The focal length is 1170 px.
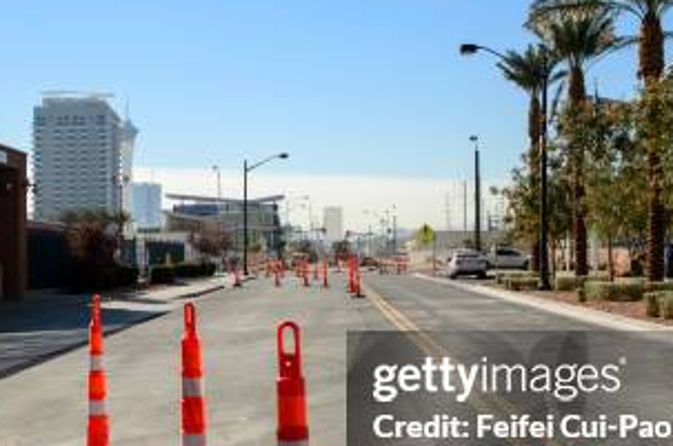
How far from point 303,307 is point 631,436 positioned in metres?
23.8

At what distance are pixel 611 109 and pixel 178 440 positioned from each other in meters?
22.6

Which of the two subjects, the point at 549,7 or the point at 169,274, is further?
the point at 169,274

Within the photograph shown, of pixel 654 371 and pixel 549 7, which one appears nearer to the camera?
pixel 654 371

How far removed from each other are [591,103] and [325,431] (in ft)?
102

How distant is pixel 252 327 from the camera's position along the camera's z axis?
82.2 ft

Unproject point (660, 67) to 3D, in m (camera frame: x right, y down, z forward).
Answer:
(8.84, -4.25, 33.16)

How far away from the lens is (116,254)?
49.9 m

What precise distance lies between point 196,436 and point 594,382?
897cm

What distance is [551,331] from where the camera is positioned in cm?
2260

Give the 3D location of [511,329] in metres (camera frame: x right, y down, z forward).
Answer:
(3.32, 2.04, 22.67)

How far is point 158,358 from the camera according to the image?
17.8 meters

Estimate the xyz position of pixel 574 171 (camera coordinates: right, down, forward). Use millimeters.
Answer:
(7721, -1660, 39184)

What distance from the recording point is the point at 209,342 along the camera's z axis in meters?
20.9

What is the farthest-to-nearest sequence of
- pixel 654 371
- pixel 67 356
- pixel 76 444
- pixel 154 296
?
pixel 154 296
pixel 67 356
pixel 654 371
pixel 76 444

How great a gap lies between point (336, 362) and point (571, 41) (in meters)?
28.3

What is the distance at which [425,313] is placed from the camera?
28.3 metres

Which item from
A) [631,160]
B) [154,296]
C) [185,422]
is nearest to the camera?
[185,422]

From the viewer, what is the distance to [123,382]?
14.4 metres

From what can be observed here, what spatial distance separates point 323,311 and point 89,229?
1789cm

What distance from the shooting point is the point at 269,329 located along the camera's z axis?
24125mm

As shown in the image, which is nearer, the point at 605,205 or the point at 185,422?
the point at 185,422

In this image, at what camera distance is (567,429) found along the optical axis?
10249mm
